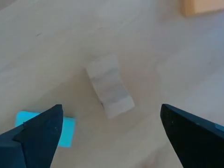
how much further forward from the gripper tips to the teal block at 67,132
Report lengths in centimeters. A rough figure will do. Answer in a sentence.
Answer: Counting only the direction the gripper points, the teal block at 67,132 is ahead of the jaw tips by 4cm.
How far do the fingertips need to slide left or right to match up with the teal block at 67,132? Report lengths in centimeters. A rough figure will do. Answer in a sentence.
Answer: The lateral move that lines the hand up with the teal block at 67,132 is 4cm left.
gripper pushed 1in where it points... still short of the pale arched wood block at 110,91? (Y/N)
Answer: Y
